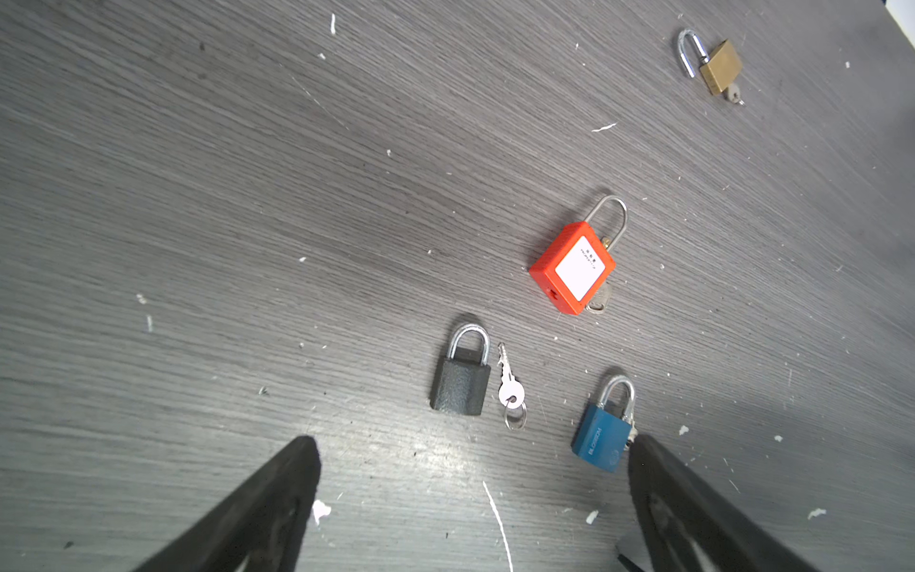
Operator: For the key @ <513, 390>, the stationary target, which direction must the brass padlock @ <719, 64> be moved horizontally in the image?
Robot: Left
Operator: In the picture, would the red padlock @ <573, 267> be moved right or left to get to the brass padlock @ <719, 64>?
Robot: Right
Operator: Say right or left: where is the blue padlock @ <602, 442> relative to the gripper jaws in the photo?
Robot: Right
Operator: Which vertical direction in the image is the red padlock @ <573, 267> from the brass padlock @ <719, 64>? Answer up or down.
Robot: Down
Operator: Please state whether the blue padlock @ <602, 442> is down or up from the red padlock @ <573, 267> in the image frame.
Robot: Down
